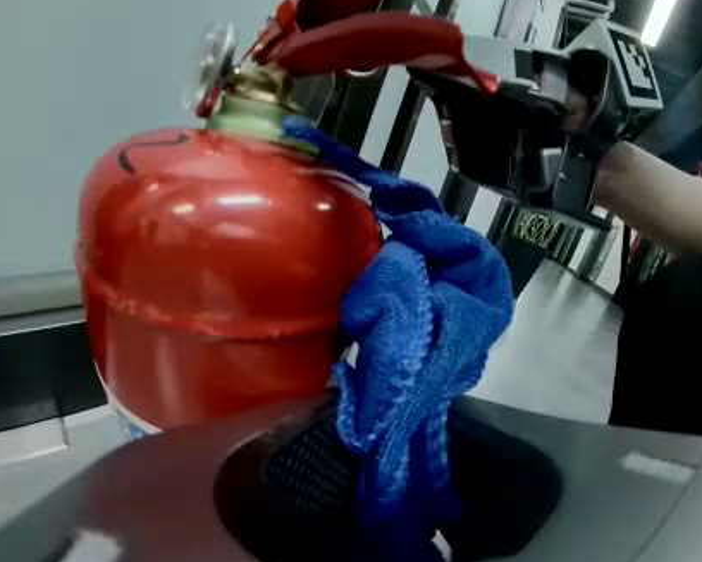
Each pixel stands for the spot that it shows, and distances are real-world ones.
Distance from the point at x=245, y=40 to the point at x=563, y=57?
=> ~35 centimetres
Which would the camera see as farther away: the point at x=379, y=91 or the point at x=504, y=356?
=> Farther: the point at x=504, y=356
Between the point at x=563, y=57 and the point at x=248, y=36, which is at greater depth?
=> Farther: the point at x=248, y=36
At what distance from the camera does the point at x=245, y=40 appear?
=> About 24 centimetres.
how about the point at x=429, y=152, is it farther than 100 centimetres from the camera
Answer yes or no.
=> No
